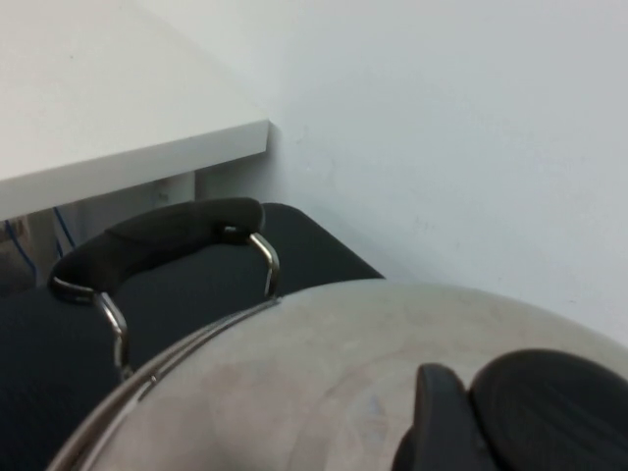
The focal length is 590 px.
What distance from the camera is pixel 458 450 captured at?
83 mm

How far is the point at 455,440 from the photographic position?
0.086 metres

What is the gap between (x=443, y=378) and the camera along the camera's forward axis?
106mm

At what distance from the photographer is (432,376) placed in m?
0.107

